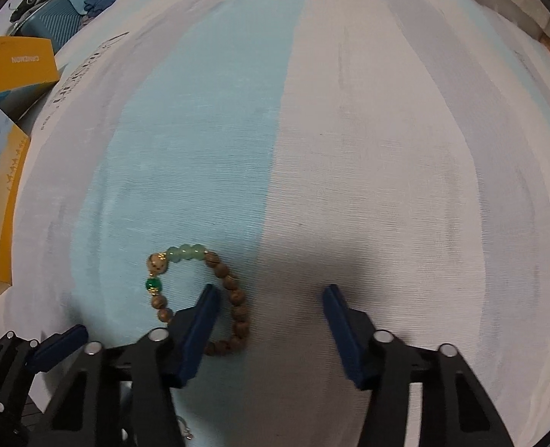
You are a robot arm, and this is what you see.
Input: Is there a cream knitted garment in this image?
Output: nope
Input: In this picture, how far from the camera is pixel <371, 263> (inches)?
Output: about 4.5 inches
Input: Between pixel <239, 55> and the striped cloth at <344, 155>, what's closest to the camera? If something is missing from the image, reply "NOT_FOUND".
Output: the striped cloth at <344, 155>
